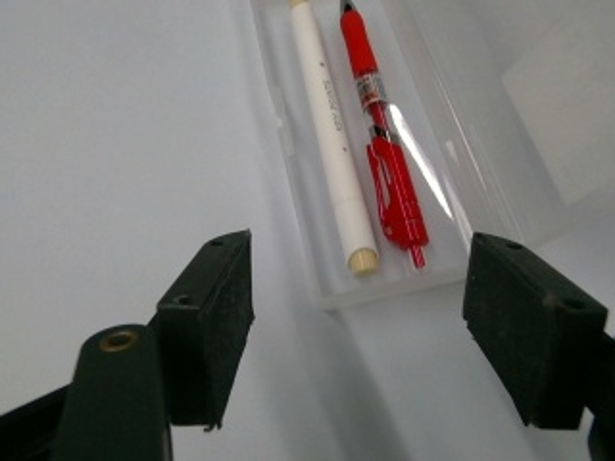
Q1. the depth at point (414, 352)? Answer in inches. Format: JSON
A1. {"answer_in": 5.9}

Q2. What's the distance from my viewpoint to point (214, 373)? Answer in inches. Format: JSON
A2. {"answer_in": 2.9}

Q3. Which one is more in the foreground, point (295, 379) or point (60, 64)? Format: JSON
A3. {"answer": "point (295, 379)"}

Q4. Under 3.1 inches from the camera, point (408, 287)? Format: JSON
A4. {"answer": false}

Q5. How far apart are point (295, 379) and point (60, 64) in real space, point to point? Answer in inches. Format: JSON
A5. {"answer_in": 7.8}

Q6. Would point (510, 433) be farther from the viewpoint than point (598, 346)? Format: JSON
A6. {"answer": true}

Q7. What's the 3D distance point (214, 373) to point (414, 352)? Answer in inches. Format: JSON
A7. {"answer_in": 3.8}

